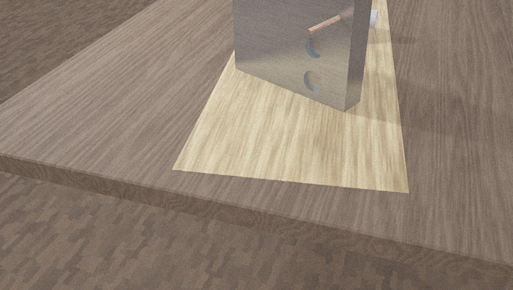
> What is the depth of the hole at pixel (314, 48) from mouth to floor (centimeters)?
~0.8 cm
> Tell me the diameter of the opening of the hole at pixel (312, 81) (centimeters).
~3.0 cm
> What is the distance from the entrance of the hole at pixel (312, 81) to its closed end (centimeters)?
~0.5 cm
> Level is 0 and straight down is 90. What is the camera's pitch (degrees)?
~35°
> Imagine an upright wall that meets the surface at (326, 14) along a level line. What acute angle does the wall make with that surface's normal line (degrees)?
~90°
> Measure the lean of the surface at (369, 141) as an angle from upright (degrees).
~90°
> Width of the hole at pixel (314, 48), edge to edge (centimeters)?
~2.7 cm
